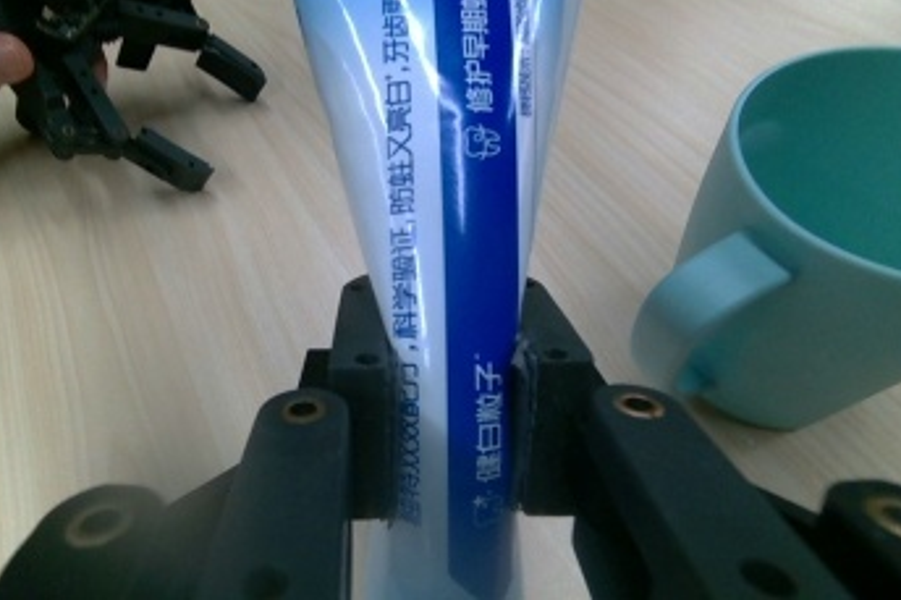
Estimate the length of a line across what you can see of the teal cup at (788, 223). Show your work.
True size ≈ 11.6 cm
Endpoints: (788, 64), (788, 428)
Size in pixels = 428 − 64 = 364 px
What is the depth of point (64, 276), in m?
0.288
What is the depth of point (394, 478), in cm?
8.5
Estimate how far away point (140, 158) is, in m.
0.288
